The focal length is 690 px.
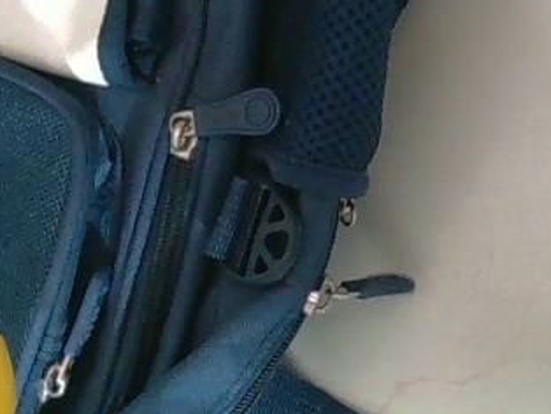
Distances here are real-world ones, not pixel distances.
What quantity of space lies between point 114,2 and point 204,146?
0.06 meters

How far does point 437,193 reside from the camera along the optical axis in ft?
0.79

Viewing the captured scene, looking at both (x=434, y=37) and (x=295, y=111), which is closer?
(x=295, y=111)

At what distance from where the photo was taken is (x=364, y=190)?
0.19 meters

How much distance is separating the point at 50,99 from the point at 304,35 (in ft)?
0.32

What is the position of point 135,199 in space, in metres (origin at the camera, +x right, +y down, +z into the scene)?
(-0.044, -0.003, 0.223)

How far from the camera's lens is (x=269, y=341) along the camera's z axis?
204 mm

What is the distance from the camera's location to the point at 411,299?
0.24 m

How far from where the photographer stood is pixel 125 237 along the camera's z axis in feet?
0.74

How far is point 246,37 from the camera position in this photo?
20.3 centimetres

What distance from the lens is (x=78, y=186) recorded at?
223mm

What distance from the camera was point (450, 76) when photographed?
9.51 inches

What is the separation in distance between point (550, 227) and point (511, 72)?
0.05m

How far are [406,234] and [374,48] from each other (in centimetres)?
8.6

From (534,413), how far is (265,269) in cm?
9.7

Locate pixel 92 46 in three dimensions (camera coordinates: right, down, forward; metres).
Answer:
(-0.060, -0.053, 0.223)

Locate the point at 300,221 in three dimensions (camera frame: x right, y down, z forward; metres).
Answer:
(0.007, 0.004, 0.196)

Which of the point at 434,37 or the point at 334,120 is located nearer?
the point at 334,120

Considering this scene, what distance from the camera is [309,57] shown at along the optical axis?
18.4 centimetres

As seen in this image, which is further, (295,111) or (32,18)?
(32,18)

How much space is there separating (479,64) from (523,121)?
0.03 metres
